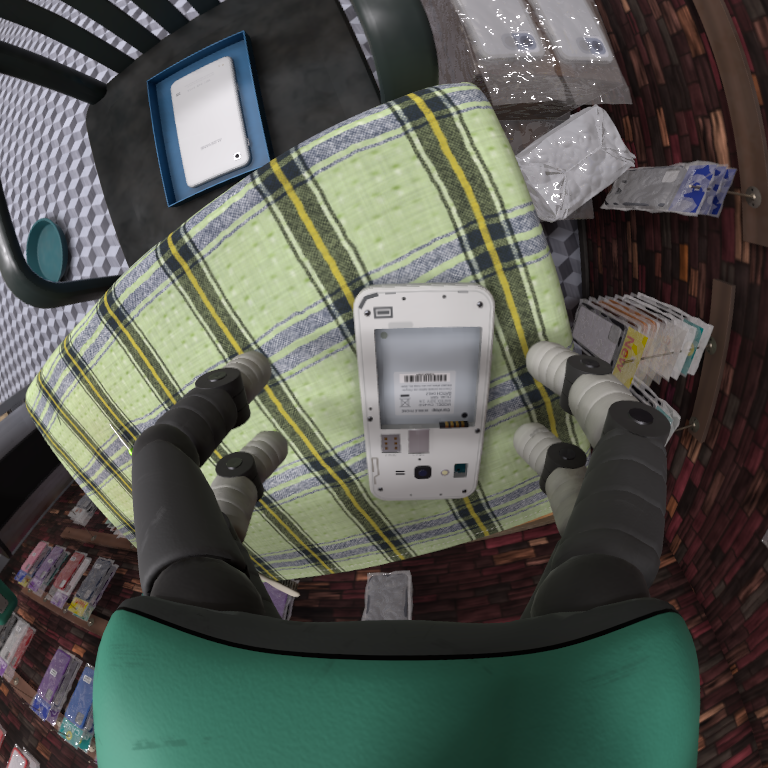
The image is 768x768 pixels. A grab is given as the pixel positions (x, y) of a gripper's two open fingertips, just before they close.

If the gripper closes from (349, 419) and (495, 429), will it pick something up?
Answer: Yes

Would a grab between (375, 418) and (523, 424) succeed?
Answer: No

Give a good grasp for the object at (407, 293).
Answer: [[344, 407], [503, 402]]

